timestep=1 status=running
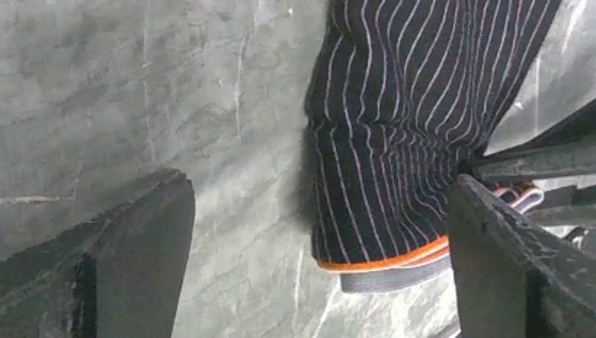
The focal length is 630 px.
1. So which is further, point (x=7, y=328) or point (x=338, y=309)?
Point (x=338, y=309).
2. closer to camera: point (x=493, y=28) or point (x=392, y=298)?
Point (x=493, y=28).
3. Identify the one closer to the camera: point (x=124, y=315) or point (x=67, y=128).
Point (x=124, y=315).
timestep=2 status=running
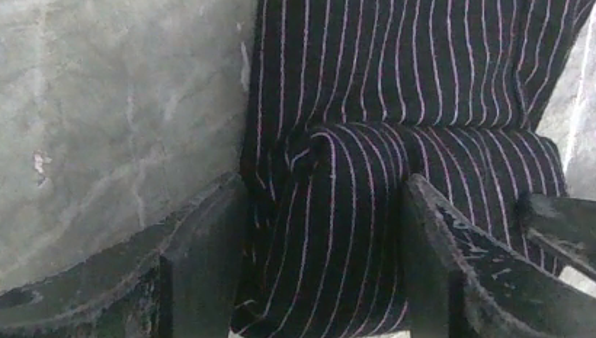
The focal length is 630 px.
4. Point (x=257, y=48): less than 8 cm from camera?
No.
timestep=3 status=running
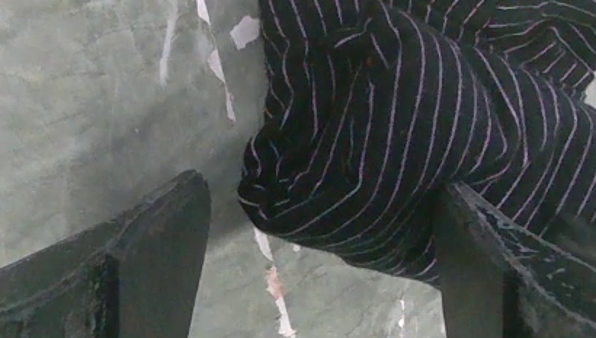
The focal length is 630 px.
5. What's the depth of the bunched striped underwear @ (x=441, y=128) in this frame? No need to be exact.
13 cm.
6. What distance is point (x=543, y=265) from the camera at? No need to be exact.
9 cm.
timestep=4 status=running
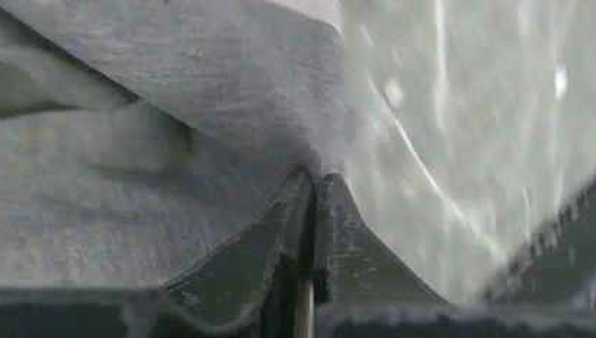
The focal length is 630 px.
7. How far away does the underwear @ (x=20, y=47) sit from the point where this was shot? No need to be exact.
18 cm.
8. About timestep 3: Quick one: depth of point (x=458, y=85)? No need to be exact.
13 cm.
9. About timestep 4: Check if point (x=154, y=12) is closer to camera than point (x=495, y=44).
Yes.
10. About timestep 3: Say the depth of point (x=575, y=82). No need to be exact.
17 cm.
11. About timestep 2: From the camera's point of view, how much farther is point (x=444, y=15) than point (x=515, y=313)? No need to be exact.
9 cm.
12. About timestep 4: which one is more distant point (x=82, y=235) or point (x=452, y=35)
Point (x=452, y=35).
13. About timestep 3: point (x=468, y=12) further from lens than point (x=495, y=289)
Yes.
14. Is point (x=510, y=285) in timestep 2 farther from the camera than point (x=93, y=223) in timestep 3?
No.
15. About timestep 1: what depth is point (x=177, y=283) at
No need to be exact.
14 cm.
